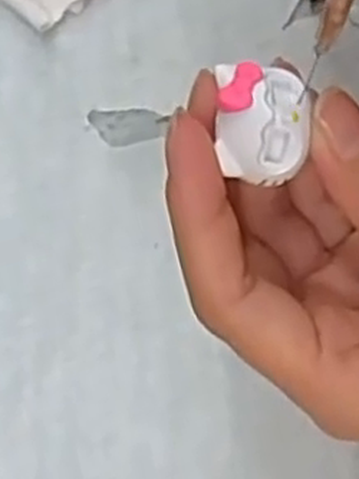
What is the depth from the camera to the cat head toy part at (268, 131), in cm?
18.8
